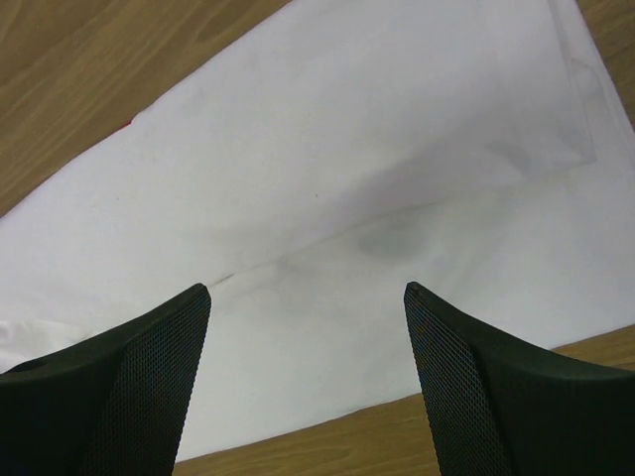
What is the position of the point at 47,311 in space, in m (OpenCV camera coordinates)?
(-0.233, 0.061, 0.328)

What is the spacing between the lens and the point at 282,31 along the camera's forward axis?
203 millimetres

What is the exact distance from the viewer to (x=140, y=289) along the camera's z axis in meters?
0.287

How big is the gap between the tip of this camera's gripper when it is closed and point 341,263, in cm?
9.1

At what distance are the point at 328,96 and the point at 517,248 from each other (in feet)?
0.425

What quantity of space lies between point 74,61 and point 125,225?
0.353ft

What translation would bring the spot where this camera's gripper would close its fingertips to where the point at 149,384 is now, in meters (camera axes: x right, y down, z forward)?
(-0.037, 0.016, -0.053)

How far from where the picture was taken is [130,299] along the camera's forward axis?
0.294 m

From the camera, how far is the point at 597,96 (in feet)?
0.577

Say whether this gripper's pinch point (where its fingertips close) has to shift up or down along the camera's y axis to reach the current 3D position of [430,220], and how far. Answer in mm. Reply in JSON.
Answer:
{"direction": "up", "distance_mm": 30}

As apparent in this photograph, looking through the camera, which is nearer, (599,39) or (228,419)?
(599,39)

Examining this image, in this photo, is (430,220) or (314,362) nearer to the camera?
(430,220)

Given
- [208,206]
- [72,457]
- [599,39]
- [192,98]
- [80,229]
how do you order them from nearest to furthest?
[72,457] → [599,39] → [192,98] → [208,206] → [80,229]

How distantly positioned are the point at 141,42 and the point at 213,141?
7.0 centimetres

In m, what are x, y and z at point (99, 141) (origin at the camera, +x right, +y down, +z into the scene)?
(-0.147, -0.066, 0.257)

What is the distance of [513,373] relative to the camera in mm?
65

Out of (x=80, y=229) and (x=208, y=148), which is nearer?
(x=208, y=148)

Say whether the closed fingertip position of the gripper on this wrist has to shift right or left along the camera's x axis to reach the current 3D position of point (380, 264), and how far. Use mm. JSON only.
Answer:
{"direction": "right", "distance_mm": 42}

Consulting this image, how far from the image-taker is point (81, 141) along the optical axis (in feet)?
0.856

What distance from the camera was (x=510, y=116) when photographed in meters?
0.188

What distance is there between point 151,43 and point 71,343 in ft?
0.848

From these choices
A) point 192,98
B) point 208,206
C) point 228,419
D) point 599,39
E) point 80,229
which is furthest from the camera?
point 228,419

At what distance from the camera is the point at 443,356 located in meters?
0.102

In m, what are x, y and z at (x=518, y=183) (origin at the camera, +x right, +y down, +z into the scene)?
(0.101, -0.029, 0.197)

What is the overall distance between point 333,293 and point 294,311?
0.104ft

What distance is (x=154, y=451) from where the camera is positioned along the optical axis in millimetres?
99

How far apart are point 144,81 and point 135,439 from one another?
0.697 ft
